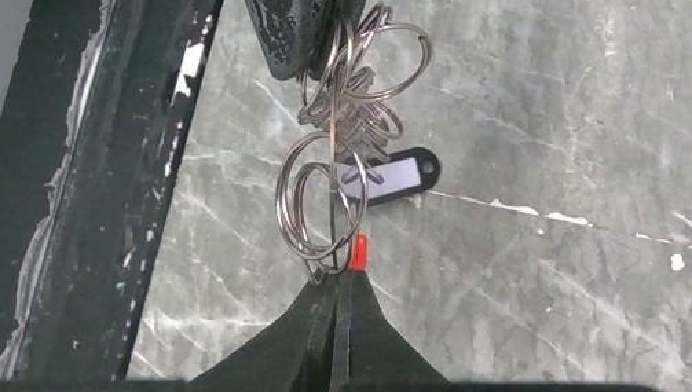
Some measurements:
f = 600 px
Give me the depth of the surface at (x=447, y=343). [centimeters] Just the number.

28

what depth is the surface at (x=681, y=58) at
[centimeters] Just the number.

28

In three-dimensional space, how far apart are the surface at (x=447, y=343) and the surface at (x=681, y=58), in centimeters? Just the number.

17

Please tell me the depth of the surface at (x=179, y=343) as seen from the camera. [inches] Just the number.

13

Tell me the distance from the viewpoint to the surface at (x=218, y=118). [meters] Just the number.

0.33

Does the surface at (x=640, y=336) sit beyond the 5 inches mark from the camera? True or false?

True

